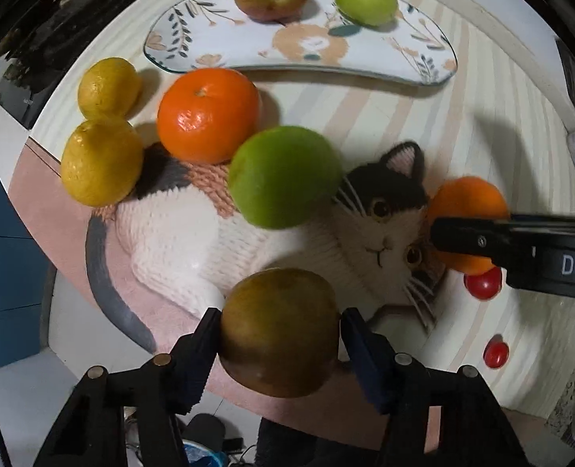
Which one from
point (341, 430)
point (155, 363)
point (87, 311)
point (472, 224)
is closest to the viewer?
point (155, 363)

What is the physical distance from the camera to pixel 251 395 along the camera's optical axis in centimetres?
14.2

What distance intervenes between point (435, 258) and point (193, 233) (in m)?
0.169

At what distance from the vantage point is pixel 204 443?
647mm

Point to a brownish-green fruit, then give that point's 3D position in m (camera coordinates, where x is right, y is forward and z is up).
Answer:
[279, 331], at (-0.003, 0.091, -0.039)

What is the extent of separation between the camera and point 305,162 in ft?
0.358

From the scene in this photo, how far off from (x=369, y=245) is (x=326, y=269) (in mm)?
33

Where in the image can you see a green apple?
[365,0]

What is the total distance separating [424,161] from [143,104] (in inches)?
9.09

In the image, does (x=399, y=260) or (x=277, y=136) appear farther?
(x=399, y=260)

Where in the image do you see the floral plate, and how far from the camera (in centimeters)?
(429, 65), 14.9 centimeters

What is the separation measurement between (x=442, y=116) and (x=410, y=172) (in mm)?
75

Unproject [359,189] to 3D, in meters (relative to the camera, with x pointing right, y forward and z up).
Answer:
(0.048, 0.153, 0.030)

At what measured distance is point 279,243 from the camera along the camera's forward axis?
15.0cm

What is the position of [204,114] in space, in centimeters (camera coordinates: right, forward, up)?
(-4.2, 10.9, 6.2)

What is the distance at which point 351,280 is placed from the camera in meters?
0.149

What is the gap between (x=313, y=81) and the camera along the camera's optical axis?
0.160 metres

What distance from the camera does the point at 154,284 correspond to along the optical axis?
147 millimetres

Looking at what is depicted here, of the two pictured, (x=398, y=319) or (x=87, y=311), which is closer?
(x=398, y=319)

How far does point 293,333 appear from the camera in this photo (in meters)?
0.091
